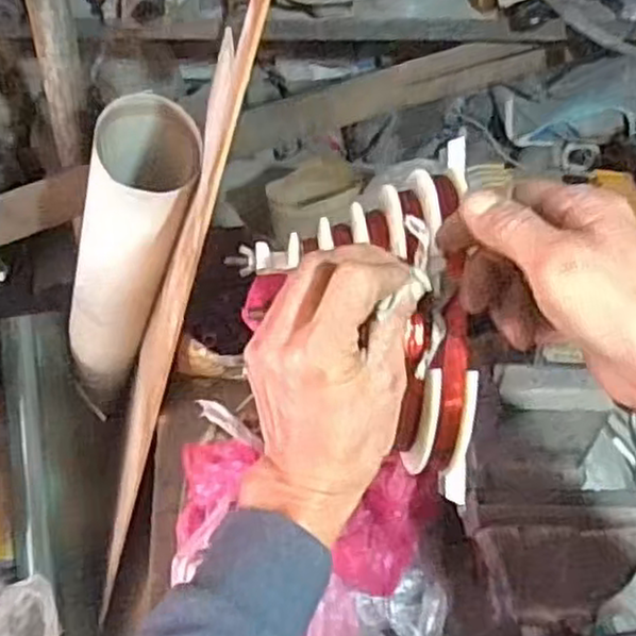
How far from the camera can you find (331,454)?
39.3 cm

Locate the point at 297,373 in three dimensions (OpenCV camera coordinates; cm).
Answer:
(-1.1, 2.7, 37.3)

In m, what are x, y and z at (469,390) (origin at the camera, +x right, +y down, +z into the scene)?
(0.083, 0.040, 0.441)

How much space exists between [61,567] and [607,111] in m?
1.15

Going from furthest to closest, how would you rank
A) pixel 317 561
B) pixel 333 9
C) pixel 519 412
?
pixel 333 9
pixel 519 412
pixel 317 561

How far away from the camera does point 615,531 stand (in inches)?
24.03

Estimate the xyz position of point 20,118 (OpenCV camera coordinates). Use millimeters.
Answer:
(-479, -322, 1191)

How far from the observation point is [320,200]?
90.8 cm

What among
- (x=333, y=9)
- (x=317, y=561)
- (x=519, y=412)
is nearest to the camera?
(x=317, y=561)

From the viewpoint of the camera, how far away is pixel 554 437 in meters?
0.60

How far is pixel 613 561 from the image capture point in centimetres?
61.8

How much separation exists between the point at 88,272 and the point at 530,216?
2.181ft

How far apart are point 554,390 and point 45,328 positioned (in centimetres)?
77.3

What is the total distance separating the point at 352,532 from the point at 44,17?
0.64 meters

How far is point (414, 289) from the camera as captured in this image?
418mm

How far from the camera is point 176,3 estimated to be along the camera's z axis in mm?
892

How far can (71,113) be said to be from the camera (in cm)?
94.5

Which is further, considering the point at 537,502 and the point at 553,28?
the point at 553,28

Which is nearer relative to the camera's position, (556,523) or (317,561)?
(317,561)

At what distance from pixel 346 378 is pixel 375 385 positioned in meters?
0.02

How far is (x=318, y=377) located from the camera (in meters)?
0.37

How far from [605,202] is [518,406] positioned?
0.762 feet

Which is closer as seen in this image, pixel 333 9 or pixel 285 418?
pixel 285 418
